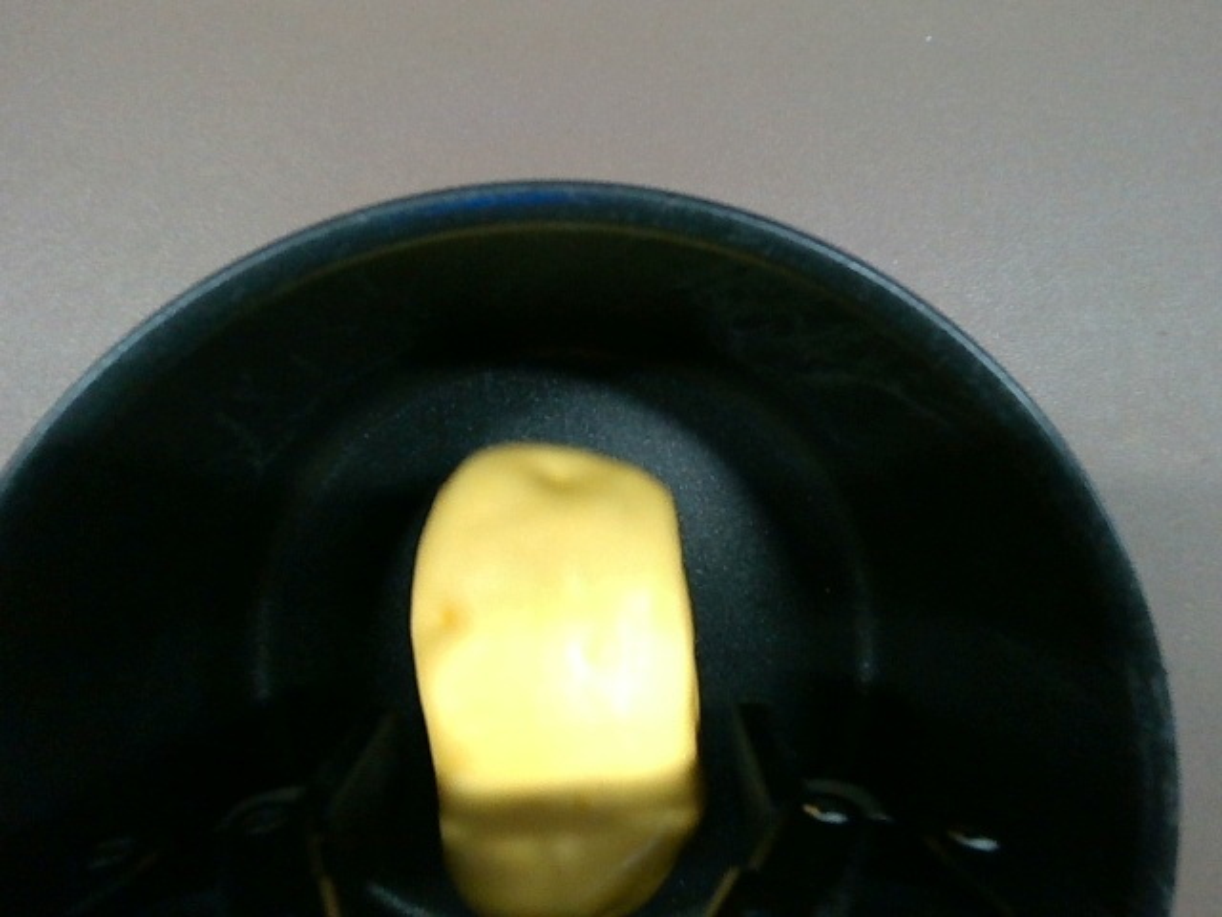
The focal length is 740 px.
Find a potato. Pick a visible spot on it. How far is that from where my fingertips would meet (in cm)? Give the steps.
Where the fingertips would meet: pixel (566, 730), depth ≈ 16.4 cm
Potato: pixel (552, 652), depth ≈ 13.2 cm
Ahead = object depth - fingertip depth = 13.2 - 16.4 = -3.2 cm
Right of the fingertips ≈ 0.0 cm
Down from the fingertips ≈ -2.6 cm
Total distance = √(ahead² + right² + down²) = √((-3.2)² + 0.0² + (-2.6)²) = 4.1 cm
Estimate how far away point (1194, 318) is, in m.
0.187
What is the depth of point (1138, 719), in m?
0.103
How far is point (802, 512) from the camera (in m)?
0.180
